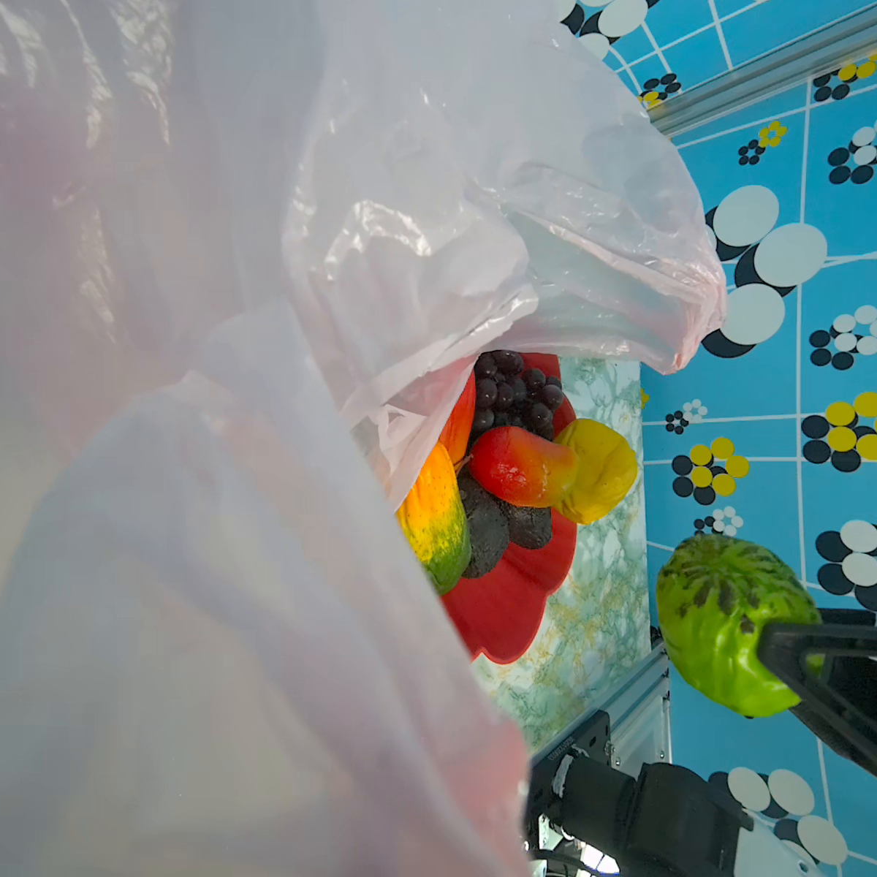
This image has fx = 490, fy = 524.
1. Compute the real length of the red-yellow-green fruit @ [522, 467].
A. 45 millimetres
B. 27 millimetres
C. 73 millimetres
C.
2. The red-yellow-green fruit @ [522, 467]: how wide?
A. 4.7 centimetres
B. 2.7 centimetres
A.
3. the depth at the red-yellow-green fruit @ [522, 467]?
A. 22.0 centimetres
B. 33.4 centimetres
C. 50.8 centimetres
B.
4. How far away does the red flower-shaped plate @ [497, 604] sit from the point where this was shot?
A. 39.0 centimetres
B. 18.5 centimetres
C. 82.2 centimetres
A.
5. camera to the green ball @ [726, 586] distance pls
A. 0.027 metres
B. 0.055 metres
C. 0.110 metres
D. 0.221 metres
D.
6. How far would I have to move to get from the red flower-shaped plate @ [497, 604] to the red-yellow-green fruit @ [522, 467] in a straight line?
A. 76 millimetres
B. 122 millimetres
B.
